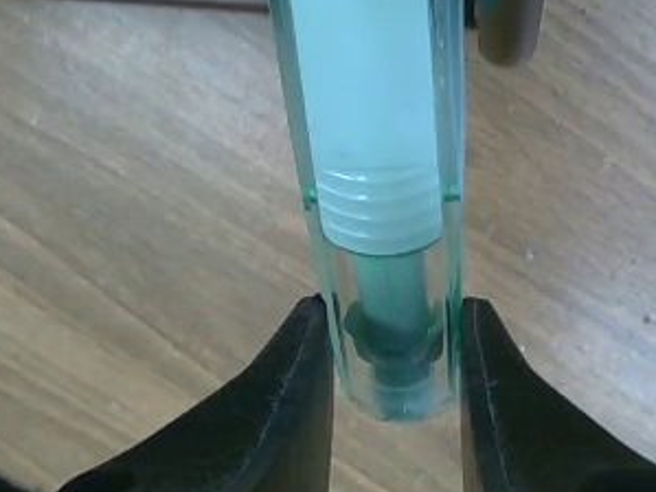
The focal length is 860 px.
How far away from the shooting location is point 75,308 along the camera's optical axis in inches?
8.89

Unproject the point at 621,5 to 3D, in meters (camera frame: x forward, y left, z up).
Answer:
(0.171, -0.061, 0.050)

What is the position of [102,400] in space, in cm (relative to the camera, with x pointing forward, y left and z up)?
(23.4, 5.8, -4.0)

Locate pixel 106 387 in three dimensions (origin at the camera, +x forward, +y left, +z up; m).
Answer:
(0.232, 0.056, -0.036)

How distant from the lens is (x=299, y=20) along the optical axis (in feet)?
0.372

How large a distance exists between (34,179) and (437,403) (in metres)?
0.119

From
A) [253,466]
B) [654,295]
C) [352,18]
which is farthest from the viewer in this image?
[654,295]

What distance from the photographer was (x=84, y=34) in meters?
0.200

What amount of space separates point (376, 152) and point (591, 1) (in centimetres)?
8.0

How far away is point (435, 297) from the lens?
0.442 ft

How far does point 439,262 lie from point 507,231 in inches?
2.61

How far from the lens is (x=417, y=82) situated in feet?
0.376

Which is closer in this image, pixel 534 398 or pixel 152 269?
pixel 534 398

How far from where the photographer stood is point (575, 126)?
0.182 m

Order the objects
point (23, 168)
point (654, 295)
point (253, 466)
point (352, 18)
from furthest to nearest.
point (23, 168), point (654, 295), point (352, 18), point (253, 466)

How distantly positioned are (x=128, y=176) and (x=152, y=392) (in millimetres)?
57

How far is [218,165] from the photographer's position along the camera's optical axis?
204mm

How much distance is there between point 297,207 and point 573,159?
64 millimetres

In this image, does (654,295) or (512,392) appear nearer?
(512,392)

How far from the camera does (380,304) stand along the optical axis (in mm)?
133

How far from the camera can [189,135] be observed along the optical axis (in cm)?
20.3

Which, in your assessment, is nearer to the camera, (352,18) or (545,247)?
(352,18)
